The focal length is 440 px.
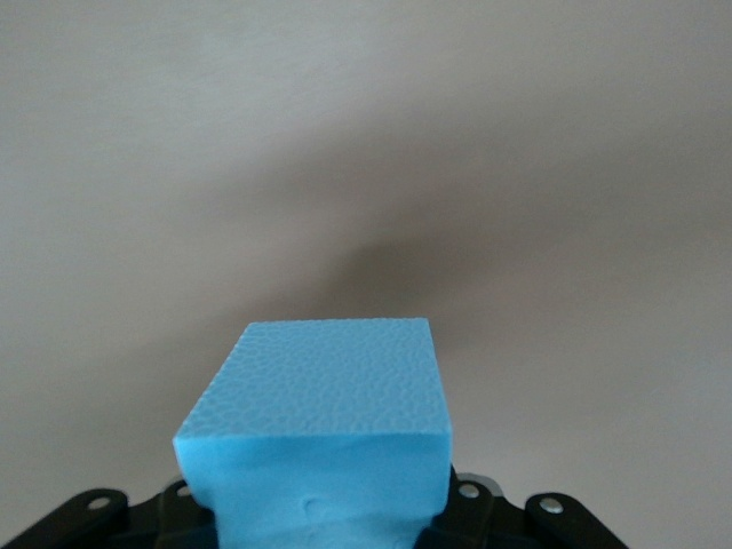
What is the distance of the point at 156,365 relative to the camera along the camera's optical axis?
0.280 meters

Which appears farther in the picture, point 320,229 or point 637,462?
point 637,462

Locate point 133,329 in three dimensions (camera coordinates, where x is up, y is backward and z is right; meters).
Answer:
(-0.031, -0.270, -0.145)

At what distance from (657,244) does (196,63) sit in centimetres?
28.9

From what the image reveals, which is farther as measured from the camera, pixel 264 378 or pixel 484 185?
pixel 484 185

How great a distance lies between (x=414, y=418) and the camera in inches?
4.03

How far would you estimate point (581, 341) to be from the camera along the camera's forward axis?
30.2cm

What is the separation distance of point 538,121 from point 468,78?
0.154 feet

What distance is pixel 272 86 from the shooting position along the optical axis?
0.226 m

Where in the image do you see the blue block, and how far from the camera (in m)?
(326, 423), 0.100 m

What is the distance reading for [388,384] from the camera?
0.117m

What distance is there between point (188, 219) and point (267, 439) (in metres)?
0.184

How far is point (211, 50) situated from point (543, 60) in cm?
17.1

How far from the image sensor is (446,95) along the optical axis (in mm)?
235

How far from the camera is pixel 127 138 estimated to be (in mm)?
229

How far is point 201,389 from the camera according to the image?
29.0 cm

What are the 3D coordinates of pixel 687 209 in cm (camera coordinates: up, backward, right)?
(4.3, -27.3, 19.8)

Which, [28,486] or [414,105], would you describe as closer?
[414,105]
